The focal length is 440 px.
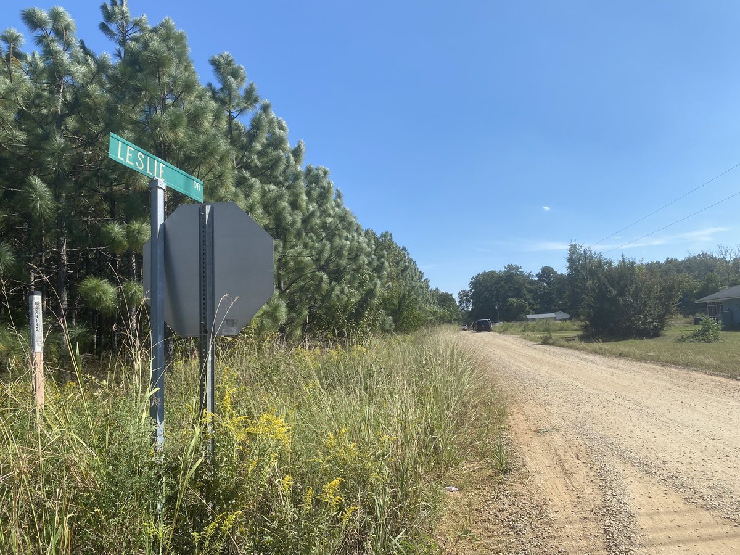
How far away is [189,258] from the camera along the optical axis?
109 inches

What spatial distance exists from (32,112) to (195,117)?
111 inches

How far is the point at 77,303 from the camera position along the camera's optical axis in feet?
27.8

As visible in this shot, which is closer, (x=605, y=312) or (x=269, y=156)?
(x=269, y=156)

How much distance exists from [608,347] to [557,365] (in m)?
7.26

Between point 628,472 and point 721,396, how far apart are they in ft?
17.0

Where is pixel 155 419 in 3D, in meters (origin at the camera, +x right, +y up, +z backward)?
(-1.26, -0.83, -2.54)

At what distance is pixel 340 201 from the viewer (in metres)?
21.2

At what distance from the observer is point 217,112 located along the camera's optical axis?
9.35m

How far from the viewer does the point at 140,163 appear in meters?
2.73

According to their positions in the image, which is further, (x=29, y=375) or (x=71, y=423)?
(x=29, y=375)

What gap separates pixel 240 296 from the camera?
2740mm

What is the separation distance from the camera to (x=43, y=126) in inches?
314

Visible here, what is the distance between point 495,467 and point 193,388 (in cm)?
309

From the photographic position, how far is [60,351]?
6.18 m

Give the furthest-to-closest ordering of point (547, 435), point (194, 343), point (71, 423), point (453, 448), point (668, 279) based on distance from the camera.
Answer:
point (668, 279) → point (194, 343) → point (547, 435) → point (453, 448) → point (71, 423)

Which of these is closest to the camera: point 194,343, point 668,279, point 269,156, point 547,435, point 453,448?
point 453,448

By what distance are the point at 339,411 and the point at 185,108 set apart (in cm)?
722

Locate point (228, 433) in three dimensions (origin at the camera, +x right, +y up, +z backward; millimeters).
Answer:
(-809, -890, -2488)

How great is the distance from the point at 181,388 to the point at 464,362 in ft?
16.8

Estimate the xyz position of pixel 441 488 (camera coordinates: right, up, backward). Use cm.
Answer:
(57, -167, -346)

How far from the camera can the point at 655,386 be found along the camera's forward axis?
9242mm

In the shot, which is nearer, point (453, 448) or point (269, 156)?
point (453, 448)
